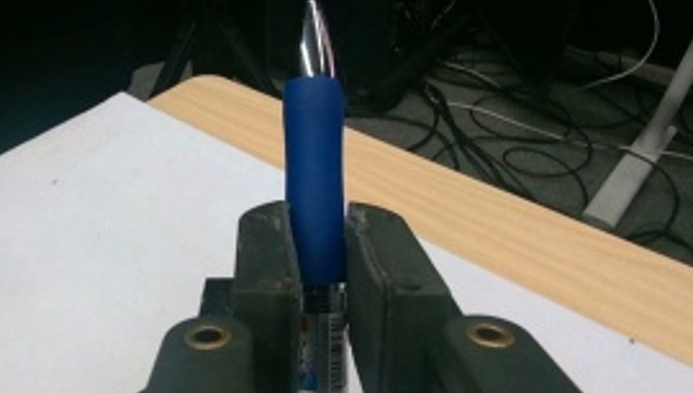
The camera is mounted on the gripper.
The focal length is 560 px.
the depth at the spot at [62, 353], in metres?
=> Around 0.262 metres.
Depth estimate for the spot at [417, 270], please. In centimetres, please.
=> Around 8.3 centimetres.
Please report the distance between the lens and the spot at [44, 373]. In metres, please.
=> Around 0.252 metres.
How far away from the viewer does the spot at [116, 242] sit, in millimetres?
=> Around 323 millimetres.
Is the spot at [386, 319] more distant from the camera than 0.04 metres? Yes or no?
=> Yes.
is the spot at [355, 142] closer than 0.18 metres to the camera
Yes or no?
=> No.
